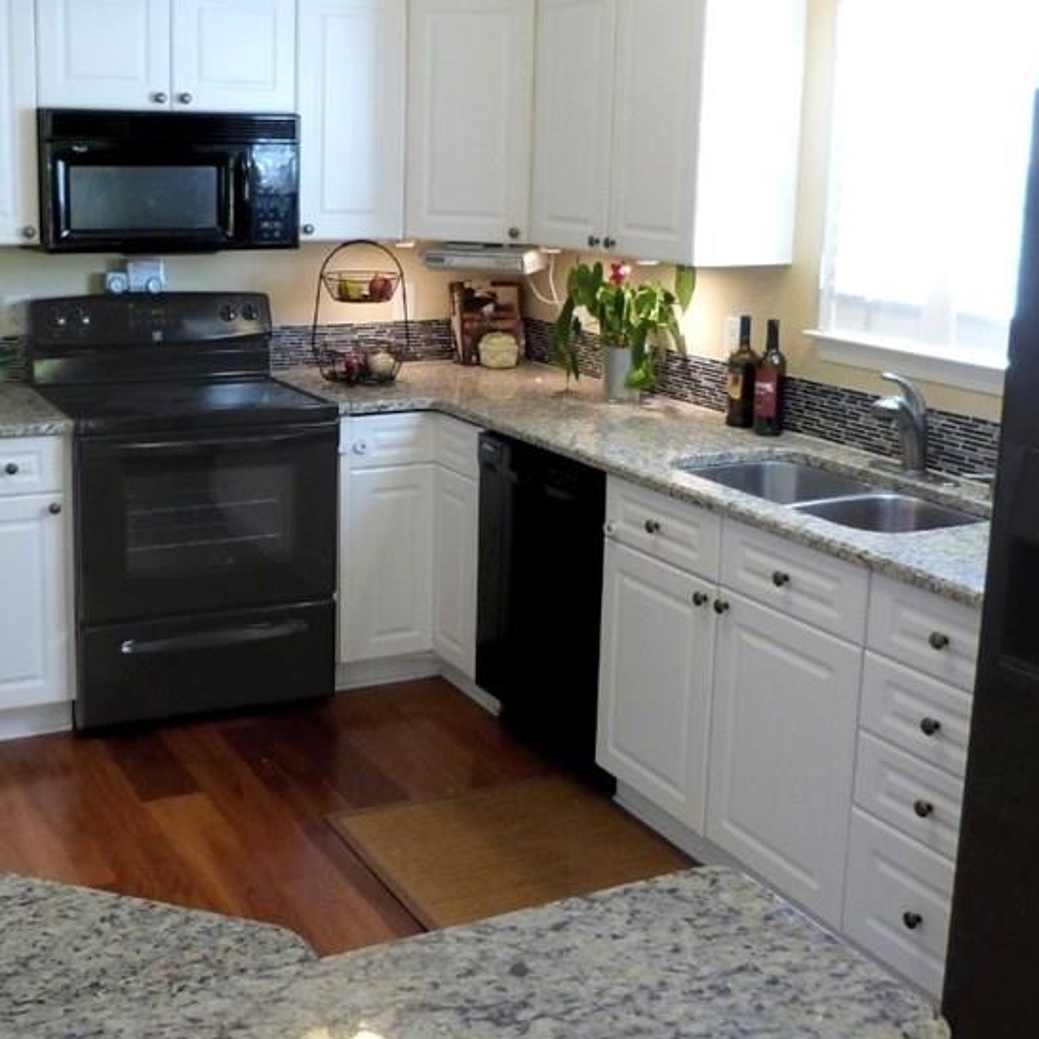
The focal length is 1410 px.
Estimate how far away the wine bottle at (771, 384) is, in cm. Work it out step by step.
Edges: (773, 318), (769, 436)
Real size: about 31.4 cm
Size in pixels = sqrt((773 - 769)^2 + (436 - 318)^2) = 118 px
Depth = focal length * real size / size in pixels = 1410 * 31.4 / 118 = 375.2 cm
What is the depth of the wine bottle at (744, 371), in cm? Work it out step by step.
Edges: (746, 314), (736, 428)
Real size: about 31.1 cm
Size in pixels = sqrt((746 - 736)^2 + (428 - 314)^2) = 114 px
Depth = focal length * real size / size in pixels = 1410 * 31.1 / 114 = 384.7 cm
